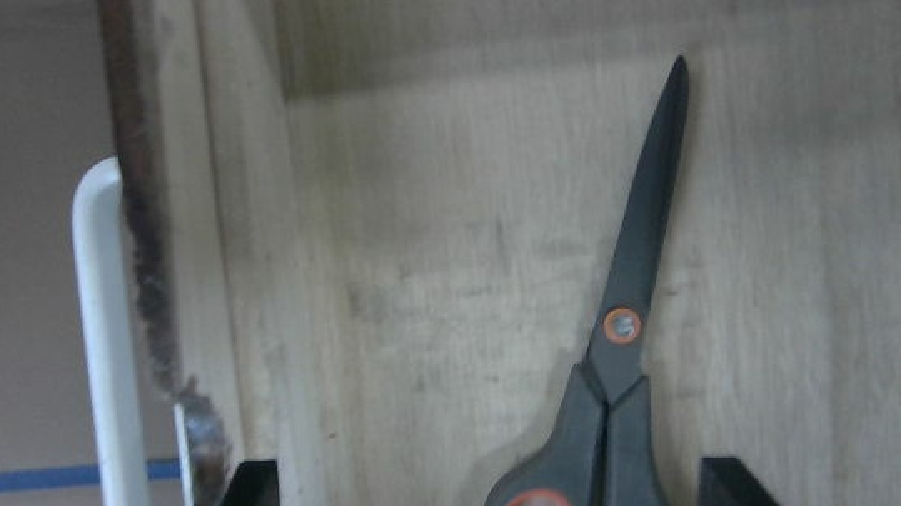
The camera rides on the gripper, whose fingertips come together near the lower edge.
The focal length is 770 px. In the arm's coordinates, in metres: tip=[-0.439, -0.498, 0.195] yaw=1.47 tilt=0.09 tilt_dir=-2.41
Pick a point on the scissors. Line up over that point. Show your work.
Scissors: at (623, 353)
Where the gripper would land: (481, 375)
Error right in the picture ≈ 0.042 m
Error up in the picture ≈ 0.010 m
Picture right, in the arm's axes = (cos(yaw), sin(yaw)) = (cos(1.47), sin(1.47)) = (0.101, 0.995)
Picture up, in the arm's axes = (-sin(yaw), cos(yaw)) = (-0.995, 0.101)
Move = error right · picture right + error up · picture up = 0.042 · (0.101, 0.995) + 0.010 · (-0.995, 0.101) = (-0.006, 0.043) m
Goal = tip + move = (-0.439, -0.498) + (-0.006, 0.043) = (-0.445, -0.455) m
Distance to move = √((-0.006)² + 0.043²) = 0.043 m
Lined up before the move (within 0.02 m)? 0.043 ≥ 0.02, so no
